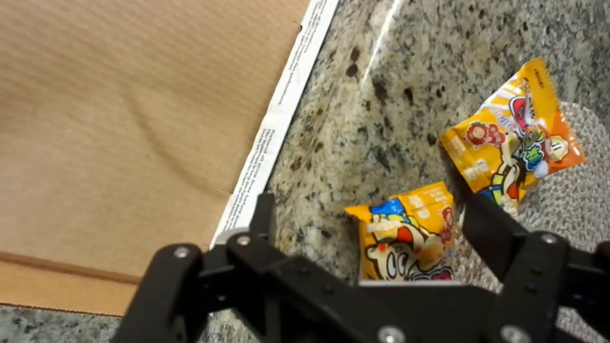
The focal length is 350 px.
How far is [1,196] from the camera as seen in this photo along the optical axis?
198 millimetres

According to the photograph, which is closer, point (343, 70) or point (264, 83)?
point (343, 70)

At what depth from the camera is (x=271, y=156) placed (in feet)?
0.828

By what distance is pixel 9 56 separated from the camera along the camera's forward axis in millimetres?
196

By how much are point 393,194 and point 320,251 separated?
0.195ft

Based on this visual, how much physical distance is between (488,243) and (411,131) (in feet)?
0.303

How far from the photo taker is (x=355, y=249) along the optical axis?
19.8 centimetres

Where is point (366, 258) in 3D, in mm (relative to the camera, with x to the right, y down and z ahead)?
(31, 45, 181)

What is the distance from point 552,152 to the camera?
0.274 meters

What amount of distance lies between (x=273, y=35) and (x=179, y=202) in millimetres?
150

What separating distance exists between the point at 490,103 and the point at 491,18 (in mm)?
64

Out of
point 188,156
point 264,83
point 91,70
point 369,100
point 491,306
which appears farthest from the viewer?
point 264,83

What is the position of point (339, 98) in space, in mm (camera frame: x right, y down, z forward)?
(18, -42, 200)

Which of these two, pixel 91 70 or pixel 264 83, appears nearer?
pixel 91 70

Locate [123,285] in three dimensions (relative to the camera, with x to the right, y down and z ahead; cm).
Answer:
(-12.2, 7.5, 23.3)

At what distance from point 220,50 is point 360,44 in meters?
0.111

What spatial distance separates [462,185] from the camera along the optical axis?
0.815 ft

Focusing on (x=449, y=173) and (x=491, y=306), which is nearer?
(x=491, y=306)

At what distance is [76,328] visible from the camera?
0.744 feet

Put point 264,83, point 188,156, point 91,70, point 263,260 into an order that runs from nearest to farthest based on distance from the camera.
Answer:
point 263,260 < point 91,70 < point 188,156 < point 264,83

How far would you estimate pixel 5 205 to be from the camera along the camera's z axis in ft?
0.655

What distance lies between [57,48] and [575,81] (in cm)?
42.8

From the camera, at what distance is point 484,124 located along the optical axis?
0.754 feet
